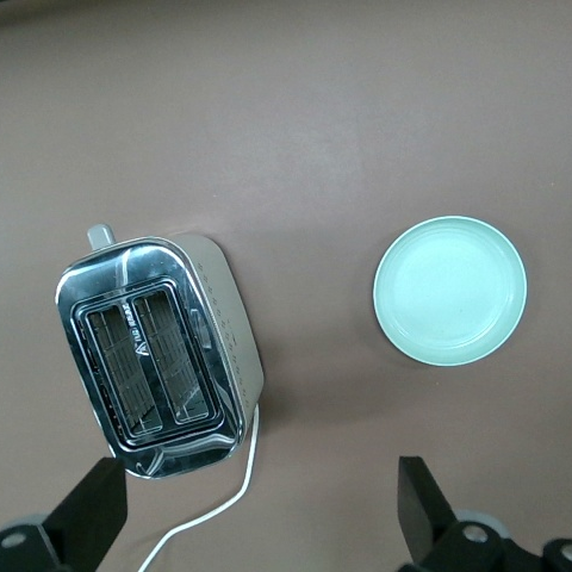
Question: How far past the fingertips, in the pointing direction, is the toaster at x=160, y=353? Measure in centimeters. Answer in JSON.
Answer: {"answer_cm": 31.4}

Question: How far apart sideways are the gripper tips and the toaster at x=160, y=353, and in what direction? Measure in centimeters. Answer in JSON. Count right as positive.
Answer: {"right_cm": -12.9}

